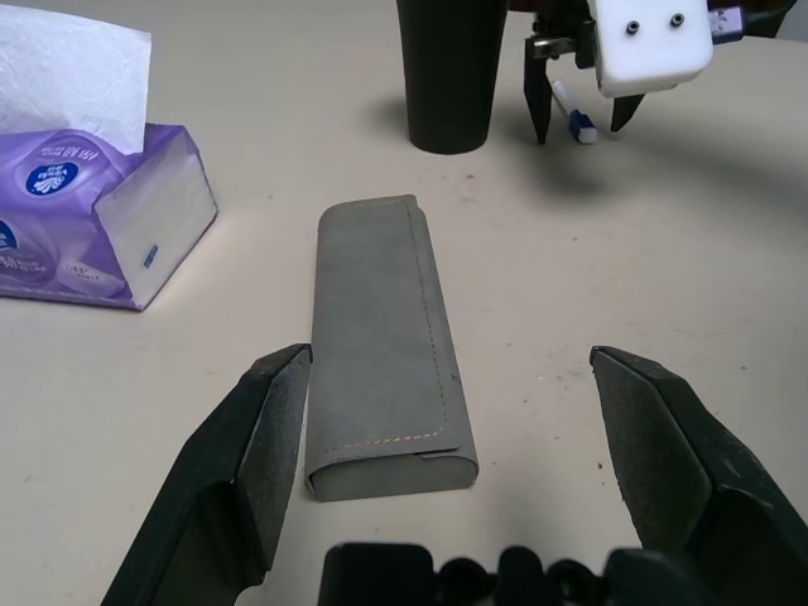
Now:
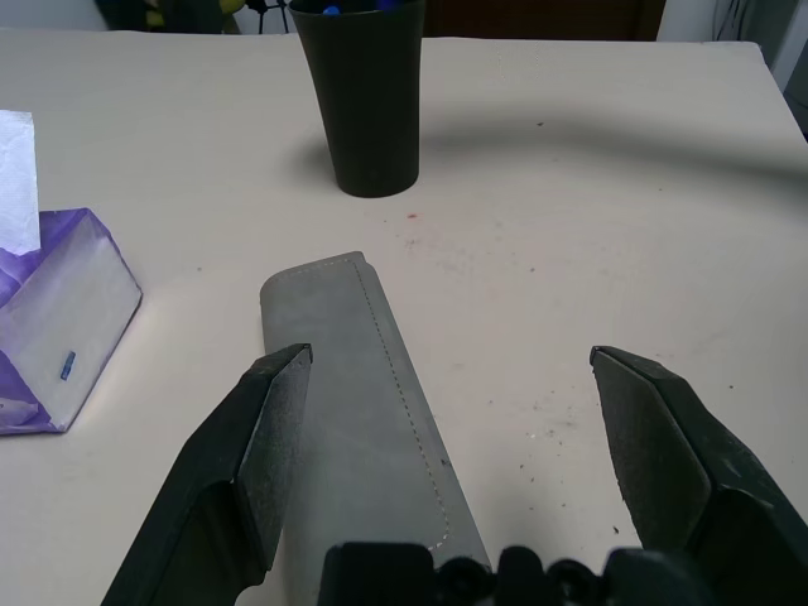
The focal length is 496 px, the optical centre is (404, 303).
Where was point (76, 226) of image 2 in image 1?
[172, 140]
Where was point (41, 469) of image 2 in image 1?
[120, 336]
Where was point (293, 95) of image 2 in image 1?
[379, 53]
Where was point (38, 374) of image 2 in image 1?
[128, 257]
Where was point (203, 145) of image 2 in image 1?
[290, 90]
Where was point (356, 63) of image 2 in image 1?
[439, 22]
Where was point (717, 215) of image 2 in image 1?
[777, 213]
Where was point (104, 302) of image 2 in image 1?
[186, 210]
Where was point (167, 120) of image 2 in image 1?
[260, 64]
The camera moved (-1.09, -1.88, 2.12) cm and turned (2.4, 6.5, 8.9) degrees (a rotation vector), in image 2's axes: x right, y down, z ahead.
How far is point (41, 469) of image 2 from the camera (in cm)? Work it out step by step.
Match in image 1: (120, 336)
Lens distortion: small
With the camera's turn undone = (120, 336) rotated by (-2.4, -6.5, -8.9) degrees = (49, 412)
Disparity in y = 412 - 469 = -57 px
Pixels from centre = 412 - 303 = 109 px
Depth = (focal length * move down - pixels from centre * move ahead) / disparity = (496 * (-1.88) - 109 * 2.12) / (-57) = (-932.48 - 231.08) / (-57) = -1163.56 / (-57) = 20.4 cm
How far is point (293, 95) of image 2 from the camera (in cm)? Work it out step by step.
Match in image 1: (379, 53)
Lens distortion: small
With the camera's turn undone = (379, 53) rotated by (-2.4, -6.5, -8.9) degrees = (286, 86)
Disparity in y = 86 - 95 = -9 px, too small to triangulate
Estimated depth: about 50.7 cm
